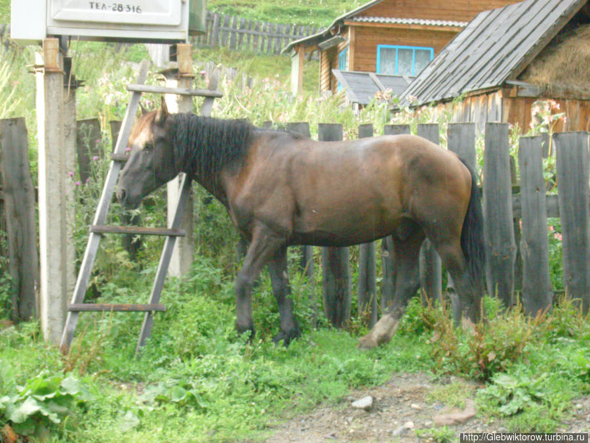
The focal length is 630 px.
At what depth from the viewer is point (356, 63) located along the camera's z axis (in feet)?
80.2

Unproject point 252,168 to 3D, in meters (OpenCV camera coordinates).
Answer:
(-0.33, -0.41, 4.89)

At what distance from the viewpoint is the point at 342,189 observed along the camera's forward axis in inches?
189

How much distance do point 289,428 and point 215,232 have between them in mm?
2558

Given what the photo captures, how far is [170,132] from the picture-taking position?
4895 mm

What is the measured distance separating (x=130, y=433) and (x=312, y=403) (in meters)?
1.17

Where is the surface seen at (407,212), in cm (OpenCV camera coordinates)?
(87, -7, 485)

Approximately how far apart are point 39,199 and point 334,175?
241 centimetres

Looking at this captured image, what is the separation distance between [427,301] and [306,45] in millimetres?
23370

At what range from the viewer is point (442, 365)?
4.38 metres

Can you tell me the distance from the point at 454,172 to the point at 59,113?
10.2ft

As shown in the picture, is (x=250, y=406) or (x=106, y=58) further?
(x=106, y=58)

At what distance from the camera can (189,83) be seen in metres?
5.47

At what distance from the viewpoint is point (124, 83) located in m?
8.42

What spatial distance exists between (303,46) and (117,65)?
1737cm

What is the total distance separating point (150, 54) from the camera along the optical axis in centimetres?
1694

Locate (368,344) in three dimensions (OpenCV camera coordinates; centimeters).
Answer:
(58, 98, 501)

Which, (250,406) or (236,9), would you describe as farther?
(236,9)

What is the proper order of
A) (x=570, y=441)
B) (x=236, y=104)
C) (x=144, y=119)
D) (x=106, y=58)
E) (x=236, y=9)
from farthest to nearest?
(x=236, y=9) → (x=106, y=58) → (x=236, y=104) → (x=144, y=119) → (x=570, y=441)

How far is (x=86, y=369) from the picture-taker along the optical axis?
4.29 metres

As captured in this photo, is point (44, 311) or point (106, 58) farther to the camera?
point (106, 58)

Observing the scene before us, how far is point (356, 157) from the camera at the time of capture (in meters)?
4.86

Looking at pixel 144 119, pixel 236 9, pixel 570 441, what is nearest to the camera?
pixel 570 441
